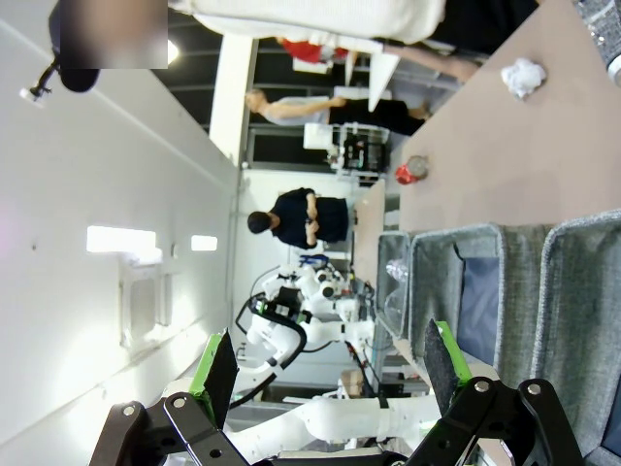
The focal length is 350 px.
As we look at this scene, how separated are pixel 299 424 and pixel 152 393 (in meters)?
2.768

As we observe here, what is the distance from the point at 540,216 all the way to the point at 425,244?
24.3cm

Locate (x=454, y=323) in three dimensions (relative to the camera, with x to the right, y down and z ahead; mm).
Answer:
(251, 140, 566)

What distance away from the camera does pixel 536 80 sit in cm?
32.7

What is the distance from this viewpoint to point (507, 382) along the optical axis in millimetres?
309

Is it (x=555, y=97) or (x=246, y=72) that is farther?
(x=246, y=72)

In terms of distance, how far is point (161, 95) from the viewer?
3.034 metres

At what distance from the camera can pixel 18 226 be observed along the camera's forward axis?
4.577 ft

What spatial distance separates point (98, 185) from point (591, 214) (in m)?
2.592

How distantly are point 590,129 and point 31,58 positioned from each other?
2232mm

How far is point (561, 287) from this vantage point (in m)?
0.229

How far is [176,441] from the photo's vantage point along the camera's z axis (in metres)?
0.087

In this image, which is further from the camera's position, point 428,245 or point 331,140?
point 331,140

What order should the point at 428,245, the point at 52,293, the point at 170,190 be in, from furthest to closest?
the point at 170,190
the point at 52,293
the point at 428,245

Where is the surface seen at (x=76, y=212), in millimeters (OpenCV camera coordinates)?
(-1475, -191, 1918)

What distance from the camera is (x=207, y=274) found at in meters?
4.837

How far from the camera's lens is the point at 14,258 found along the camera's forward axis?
4.466 feet

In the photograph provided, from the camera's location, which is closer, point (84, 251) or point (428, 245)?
point (428, 245)

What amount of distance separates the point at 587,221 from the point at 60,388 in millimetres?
2407

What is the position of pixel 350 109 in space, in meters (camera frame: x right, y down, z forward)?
(0.387, -1.218, 3.095)

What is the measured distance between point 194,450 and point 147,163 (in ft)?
10.649

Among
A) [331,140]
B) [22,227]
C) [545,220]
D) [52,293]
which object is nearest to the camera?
[545,220]

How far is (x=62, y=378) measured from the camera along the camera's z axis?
1.683 metres
